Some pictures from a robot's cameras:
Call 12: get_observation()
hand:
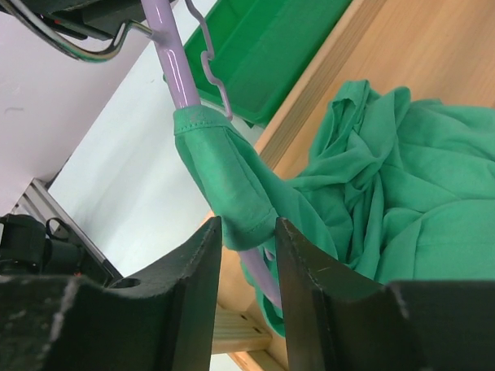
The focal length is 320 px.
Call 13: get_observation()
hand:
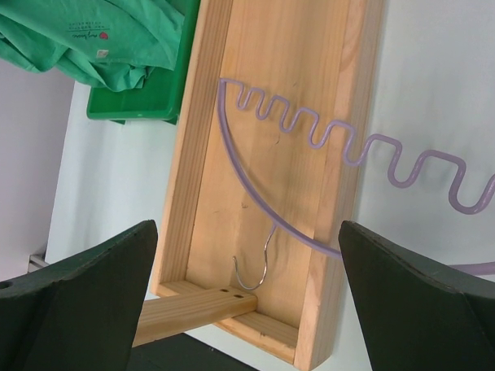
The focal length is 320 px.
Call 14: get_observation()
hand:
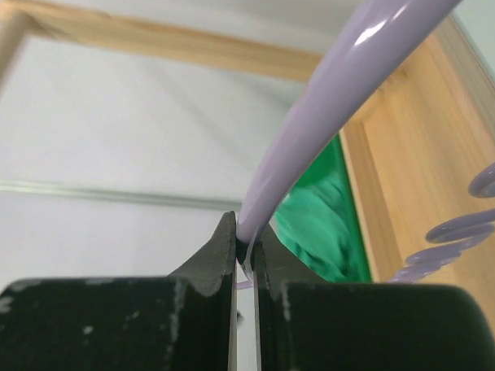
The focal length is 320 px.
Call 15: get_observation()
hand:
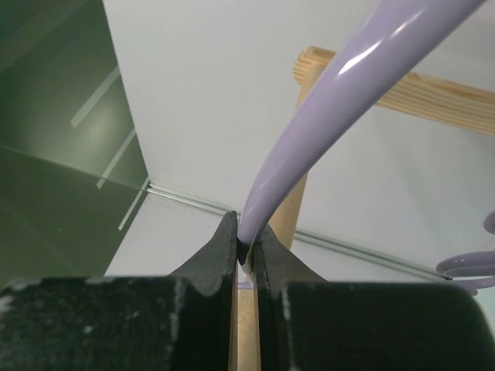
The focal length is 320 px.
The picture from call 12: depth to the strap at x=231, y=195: 15 centimetres
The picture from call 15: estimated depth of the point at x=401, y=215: 79 centimetres
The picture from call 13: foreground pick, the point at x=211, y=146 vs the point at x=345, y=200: the point at x=345, y=200
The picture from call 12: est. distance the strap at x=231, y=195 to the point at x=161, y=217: 40 centimetres
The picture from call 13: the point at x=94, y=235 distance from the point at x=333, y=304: 50 centimetres
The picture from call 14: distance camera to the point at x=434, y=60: 39 centimetres
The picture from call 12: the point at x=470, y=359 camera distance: 3 centimetres
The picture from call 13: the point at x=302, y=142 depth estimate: 37 centimetres
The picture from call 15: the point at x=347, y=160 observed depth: 69 centimetres
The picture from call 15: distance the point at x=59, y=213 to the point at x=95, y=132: 38 centimetres
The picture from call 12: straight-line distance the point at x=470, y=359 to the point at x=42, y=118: 87 centimetres
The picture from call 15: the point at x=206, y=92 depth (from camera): 65 centimetres
